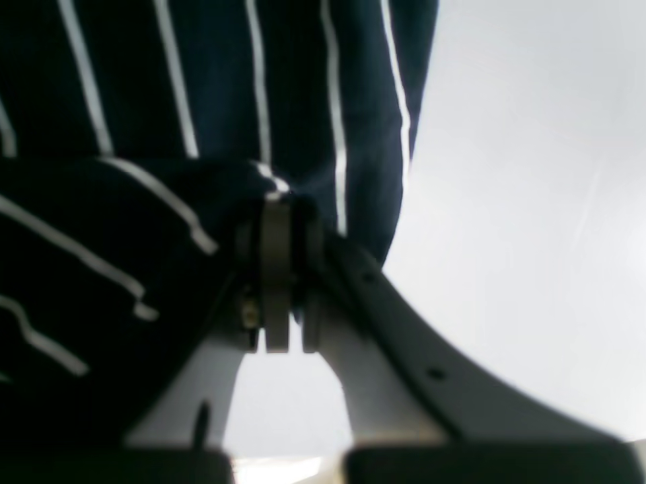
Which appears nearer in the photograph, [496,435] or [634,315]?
[496,435]

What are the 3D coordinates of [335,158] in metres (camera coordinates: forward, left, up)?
(0.124, -0.004, 0.028)

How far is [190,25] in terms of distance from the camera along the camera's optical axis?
0.335 ft

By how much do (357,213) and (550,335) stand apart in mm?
146

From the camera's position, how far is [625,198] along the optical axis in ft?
0.635

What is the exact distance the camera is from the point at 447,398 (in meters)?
0.055

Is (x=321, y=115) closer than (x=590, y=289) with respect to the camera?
Yes

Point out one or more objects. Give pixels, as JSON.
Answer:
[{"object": "T-shirt", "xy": [61, 235]}]

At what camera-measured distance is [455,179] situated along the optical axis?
0.520 ft

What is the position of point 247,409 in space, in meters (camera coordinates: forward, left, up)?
(0.165, 0.035, -0.076)

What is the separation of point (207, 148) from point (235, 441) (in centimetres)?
13.4

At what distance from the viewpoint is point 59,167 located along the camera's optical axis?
0.334 feet

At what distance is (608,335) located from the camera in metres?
0.225

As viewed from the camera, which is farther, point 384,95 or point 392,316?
point 384,95

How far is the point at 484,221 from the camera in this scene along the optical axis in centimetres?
17.0

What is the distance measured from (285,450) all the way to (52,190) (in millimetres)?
153

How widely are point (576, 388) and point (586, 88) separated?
17.1 centimetres

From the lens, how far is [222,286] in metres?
0.080
